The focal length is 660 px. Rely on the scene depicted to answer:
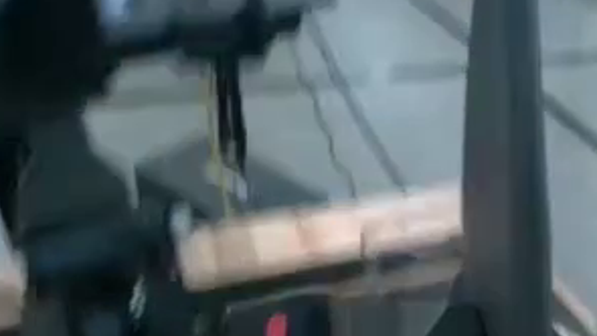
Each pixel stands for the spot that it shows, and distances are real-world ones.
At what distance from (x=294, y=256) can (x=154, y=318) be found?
6.05 inches

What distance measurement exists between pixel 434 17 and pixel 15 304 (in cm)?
362.6

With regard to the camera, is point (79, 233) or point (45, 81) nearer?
point (45, 81)

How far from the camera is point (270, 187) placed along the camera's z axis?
2400mm

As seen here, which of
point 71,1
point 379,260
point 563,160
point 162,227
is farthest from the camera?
point 563,160

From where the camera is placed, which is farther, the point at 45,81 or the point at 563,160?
the point at 563,160

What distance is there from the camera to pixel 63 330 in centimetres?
52.2

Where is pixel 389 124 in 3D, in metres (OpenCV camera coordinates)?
(0.388, -0.182, 2.781)

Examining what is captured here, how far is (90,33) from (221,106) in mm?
1131

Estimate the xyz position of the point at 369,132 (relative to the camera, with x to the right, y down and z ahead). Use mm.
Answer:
(298, -144, 2734)

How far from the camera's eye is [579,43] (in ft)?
11.688

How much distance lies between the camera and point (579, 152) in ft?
8.369

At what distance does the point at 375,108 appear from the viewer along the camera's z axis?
2.913m

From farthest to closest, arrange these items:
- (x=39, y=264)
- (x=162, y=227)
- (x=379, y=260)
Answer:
(x=379, y=260) > (x=162, y=227) > (x=39, y=264)

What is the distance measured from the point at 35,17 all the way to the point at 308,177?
2245 millimetres

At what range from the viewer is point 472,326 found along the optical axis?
0.293ft

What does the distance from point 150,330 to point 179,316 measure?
0.93 inches

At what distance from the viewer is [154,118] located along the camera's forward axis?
2800 mm

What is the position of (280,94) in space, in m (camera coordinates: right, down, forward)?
(-0.066, -0.324, 3.044)

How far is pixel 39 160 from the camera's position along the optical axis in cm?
47.6

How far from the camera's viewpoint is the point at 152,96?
9.731ft

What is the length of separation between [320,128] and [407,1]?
1.756 meters
